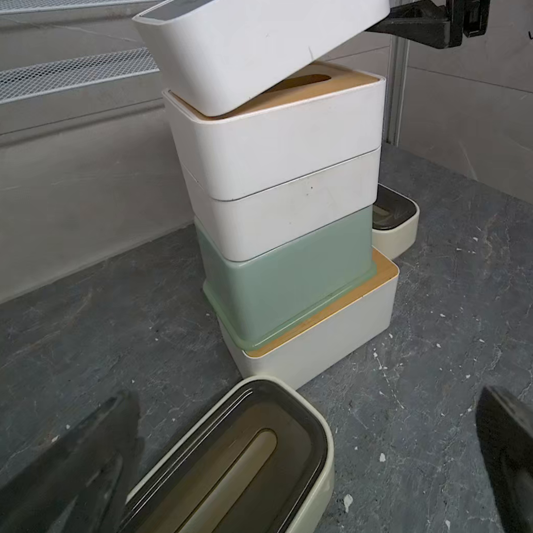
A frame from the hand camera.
Q1. What does the arm have to do, in the gripper's frame, to bring its fingertips to the brown lid near x=238, y=463?
A. right: 6.1 centimetres / up: 22.1 centimetres / forward: 11.4 centimetres B. right: 6.1 centimetres / down: 22.1 centimetres / forward: 11.4 centimetres C. left: 6.1 centimetres / down: 22.1 centimetres / forward: 11.4 centimetres D. left: 6.1 centimetres / up: 22.1 centimetres / forward: 11.4 centimetres
A1. C

